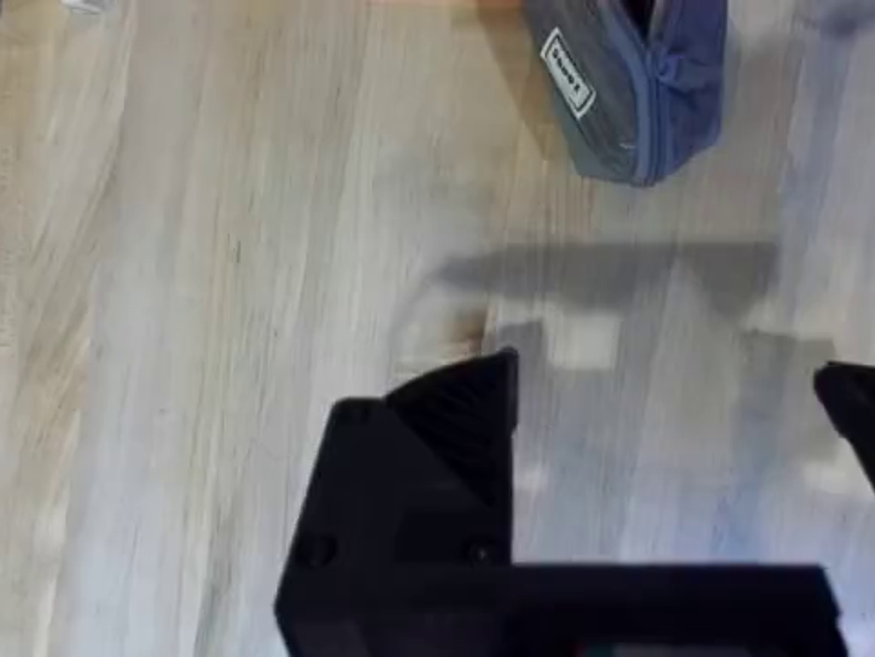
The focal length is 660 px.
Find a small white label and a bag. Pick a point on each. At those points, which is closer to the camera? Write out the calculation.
Small white label: at (580, 93), depth ≈ 31.0 cm
Bag: at (631, 52), depth ≈ 26.2 cm
Compare the depths: 26.2 < 31.0
Closer to the camera: bag
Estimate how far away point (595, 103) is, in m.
0.303
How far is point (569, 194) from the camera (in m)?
0.350
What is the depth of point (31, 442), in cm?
39.3
